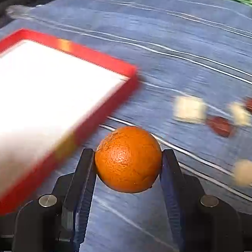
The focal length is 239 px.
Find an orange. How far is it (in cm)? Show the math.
Location: (128, 158)
Endpoints: (94, 159), (161, 159)
Size in the image = 161 - 94 = 67 px
Real size ≈ 3.1 cm
Depth = focal length * real size / size in the image = 239 * 3.1 / 67 = 11.1 cm
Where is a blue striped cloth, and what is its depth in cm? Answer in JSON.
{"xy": [207, 32], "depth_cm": 37.4}
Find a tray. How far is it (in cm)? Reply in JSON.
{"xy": [90, 53], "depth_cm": 31.9}
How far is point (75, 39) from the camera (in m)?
0.402
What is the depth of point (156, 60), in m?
0.331
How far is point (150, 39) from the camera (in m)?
0.374
